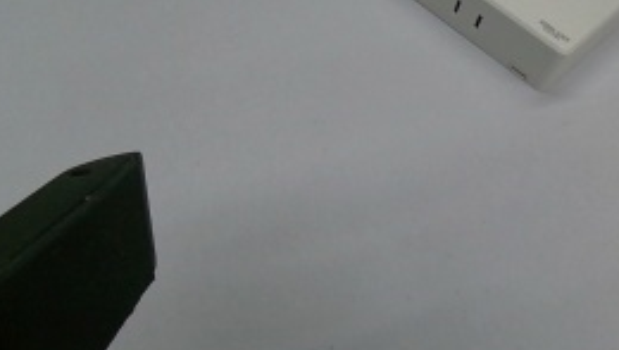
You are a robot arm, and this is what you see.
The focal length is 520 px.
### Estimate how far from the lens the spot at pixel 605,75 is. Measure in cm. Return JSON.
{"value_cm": 23.6}

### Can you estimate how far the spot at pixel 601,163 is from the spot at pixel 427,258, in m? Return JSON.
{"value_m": 0.093}

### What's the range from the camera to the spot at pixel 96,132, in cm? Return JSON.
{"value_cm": 20.3}

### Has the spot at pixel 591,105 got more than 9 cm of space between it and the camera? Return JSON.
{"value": true}

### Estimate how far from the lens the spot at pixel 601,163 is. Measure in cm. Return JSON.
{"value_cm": 20.9}

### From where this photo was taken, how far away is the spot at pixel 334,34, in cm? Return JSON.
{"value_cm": 23.8}

